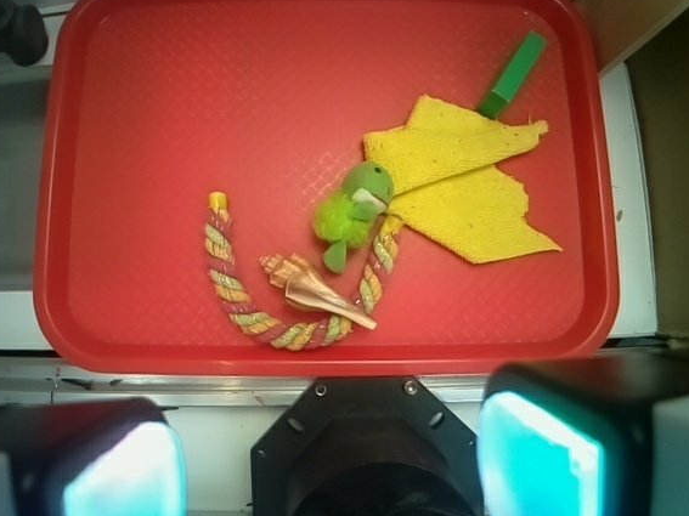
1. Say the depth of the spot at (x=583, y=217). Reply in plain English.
The camera sees the spot at (x=583, y=217) at a depth of 29.7 cm.
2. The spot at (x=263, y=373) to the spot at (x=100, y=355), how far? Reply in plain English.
Straight-line distance, the spot at (x=263, y=373) to the spot at (x=100, y=355): 11.2 cm.
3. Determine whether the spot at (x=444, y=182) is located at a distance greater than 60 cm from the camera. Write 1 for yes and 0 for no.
0
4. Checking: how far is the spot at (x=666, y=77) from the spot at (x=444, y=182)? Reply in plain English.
Between the spot at (x=666, y=77) and the spot at (x=444, y=182), the distance is 19.1 cm.
